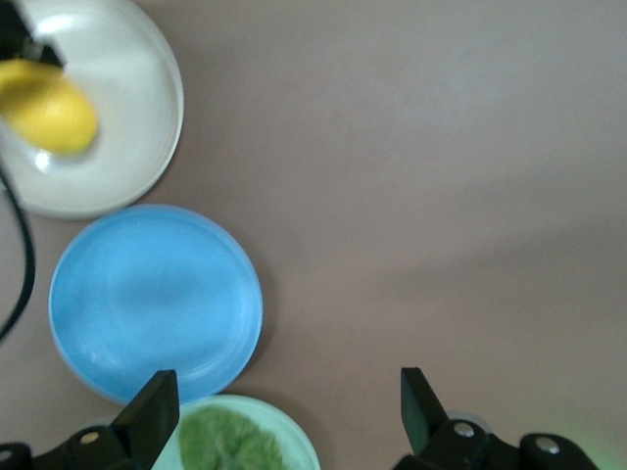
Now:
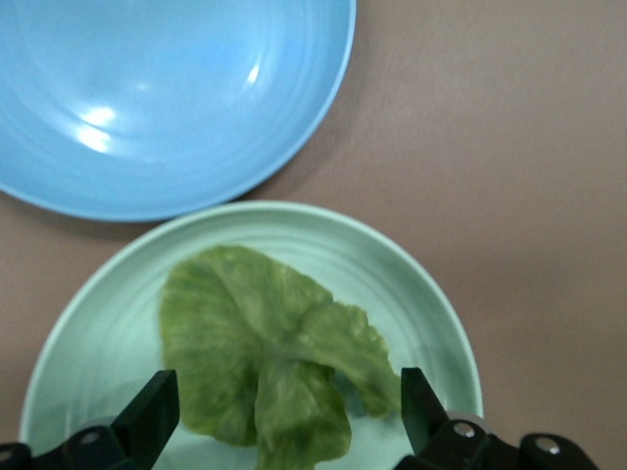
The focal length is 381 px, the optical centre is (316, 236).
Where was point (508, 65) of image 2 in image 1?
[356, 305]
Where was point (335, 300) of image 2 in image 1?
[260, 426]
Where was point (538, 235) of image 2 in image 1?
[370, 390]
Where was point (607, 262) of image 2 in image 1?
hidden
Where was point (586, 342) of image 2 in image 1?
[396, 442]
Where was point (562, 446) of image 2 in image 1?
on the gripper
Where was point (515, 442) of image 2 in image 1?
on the gripper
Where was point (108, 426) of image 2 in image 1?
on the gripper
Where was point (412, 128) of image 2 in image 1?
[302, 340]
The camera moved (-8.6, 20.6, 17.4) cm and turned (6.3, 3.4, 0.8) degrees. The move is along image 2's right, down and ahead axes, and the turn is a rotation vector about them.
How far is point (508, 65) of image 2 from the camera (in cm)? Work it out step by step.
Match in image 1: (356, 305)
Lens distortion: small
Without the rotation = (356, 305) rotated by (-6.3, -3.4, -0.8) degrees = (335, 348)
Shift in y = 348 - 65 = 283 px
Pixels from centre = 348 - 236 = 112 px
Depth = (focal length × move down - pixels from centre × move ahead) / shift = (381 × 20.6 - 112 × 17.4) / 283 = (7848.6 - 1948.8) / 283 = 5899.8 / 283 = 20.8 cm
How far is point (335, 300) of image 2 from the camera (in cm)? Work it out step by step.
Match in image 1: (260, 426)
Lens distortion: small
Without the rotation = (260, 426) rotated by (-6.3, -3.4, -0.8) degrees = (235, 485)
Shift in y = 485 - 300 = 185 px
Pixels from centre = 485 - 236 = 249 px
Depth = (focal length × move down - pixels from centre × move ahead) / shift = (381 × 20.6 - 249 × 17.4) / 185 = (7848.6 - 4332.6) / 185 = 3516 / 185 = 19.0 cm
